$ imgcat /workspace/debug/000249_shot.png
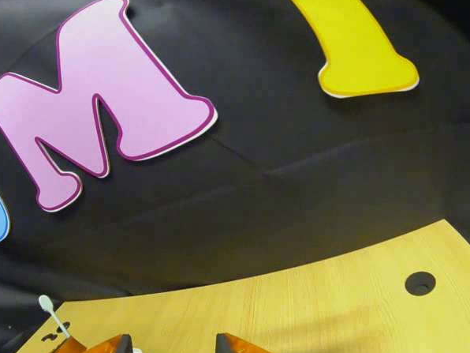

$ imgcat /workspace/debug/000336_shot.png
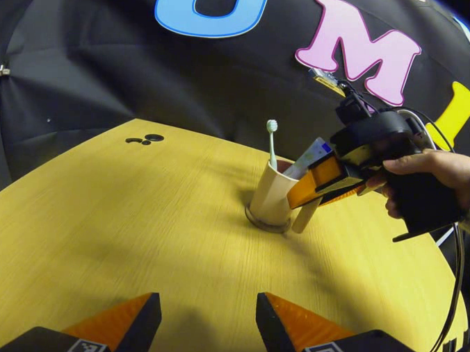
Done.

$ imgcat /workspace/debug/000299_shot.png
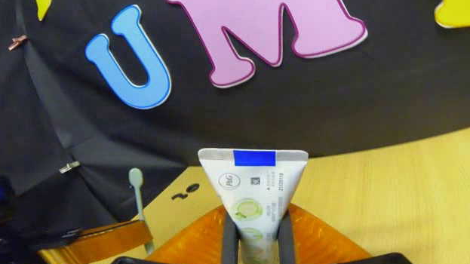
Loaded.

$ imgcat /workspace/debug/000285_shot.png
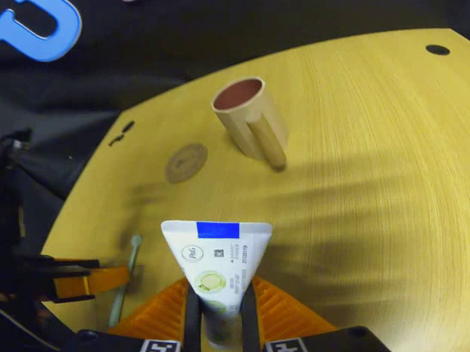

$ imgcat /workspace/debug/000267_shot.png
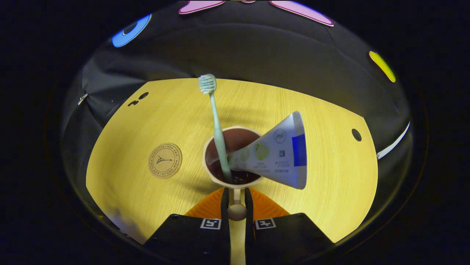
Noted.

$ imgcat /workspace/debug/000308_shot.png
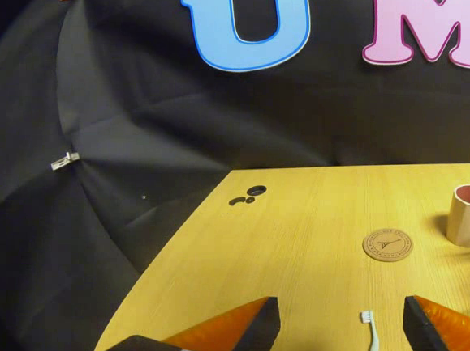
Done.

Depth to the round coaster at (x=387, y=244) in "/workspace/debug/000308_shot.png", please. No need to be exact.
367 mm
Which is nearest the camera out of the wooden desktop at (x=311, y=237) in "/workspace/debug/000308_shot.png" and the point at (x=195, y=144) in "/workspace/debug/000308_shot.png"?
The wooden desktop at (x=311, y=237) in "/workspace/debug/000308_shot.png"
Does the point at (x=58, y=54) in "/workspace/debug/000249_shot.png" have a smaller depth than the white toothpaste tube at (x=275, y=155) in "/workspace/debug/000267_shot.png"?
No
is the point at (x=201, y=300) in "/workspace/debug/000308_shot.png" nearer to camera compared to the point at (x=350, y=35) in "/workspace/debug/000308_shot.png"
Yes
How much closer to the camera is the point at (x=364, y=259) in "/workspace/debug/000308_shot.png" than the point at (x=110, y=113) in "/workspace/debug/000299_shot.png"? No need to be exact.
471 mm
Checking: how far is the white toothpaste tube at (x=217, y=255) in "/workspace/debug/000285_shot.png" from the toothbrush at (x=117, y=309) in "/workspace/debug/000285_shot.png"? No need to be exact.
269 mm
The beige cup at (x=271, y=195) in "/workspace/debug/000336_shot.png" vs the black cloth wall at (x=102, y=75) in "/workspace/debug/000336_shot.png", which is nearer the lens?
The beige cup
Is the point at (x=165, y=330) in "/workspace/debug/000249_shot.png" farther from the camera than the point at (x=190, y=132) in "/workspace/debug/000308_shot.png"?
No
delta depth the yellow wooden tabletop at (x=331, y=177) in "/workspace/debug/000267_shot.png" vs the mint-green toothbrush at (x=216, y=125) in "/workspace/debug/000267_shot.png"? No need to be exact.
53 mm
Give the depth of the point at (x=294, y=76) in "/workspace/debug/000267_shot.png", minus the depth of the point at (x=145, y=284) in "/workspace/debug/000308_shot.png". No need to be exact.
-163 mm
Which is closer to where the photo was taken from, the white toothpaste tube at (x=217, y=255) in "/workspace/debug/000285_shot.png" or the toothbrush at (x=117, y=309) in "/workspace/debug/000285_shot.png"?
The white toothpaste tube
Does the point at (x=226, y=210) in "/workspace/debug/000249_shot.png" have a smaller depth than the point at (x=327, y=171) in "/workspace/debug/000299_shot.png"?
Yes
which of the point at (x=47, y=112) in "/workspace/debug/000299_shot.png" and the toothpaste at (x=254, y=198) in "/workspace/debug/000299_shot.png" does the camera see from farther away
The point at (x=47, y=112) in "/workspace/debug/000299_shot.png"
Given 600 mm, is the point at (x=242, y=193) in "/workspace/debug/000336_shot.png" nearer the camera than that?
Yes
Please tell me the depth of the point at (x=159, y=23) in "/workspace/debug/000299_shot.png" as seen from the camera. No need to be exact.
484 mm
